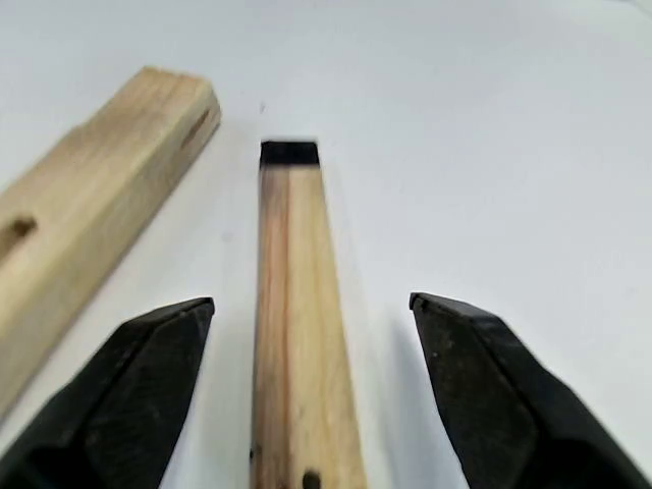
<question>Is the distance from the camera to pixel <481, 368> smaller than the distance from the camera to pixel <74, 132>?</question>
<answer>yes</answer>
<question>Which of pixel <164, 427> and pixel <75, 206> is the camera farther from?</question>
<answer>pixel <75, 206></answer>
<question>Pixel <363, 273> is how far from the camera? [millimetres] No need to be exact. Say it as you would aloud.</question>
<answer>one hundred twenty-six millimetres</answer>
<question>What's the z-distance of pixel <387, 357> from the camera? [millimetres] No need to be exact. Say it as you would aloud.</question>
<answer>one hundred ten millimetres</answer>
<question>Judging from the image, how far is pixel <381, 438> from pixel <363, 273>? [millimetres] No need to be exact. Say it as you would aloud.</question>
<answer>fifty-nine millimetres</answer>
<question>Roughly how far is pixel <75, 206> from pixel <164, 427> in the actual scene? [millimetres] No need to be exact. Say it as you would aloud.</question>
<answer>eighty-one millimetres</answer>
